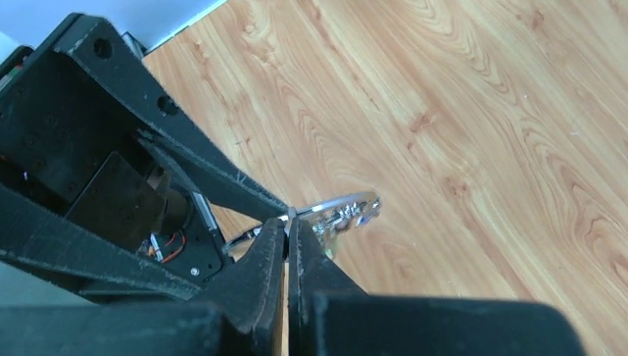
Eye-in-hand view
How far is the point at (458, 25) from where the picture was taken in meters? Leave out the unit.
Answer:
0.532
Looking at this photo, is the point at (589, 181) or the point at (120, 2) farther from where the picture was taken?
Answer:
point at (120, 2)
How much distance separates the camera from the point at (28, 108) in meters? Leave out the unit.
Answer:
0.139
What's the depth of the point at (59, 19) in this frame in meters? Leave out the unit.
Answer:
0.570
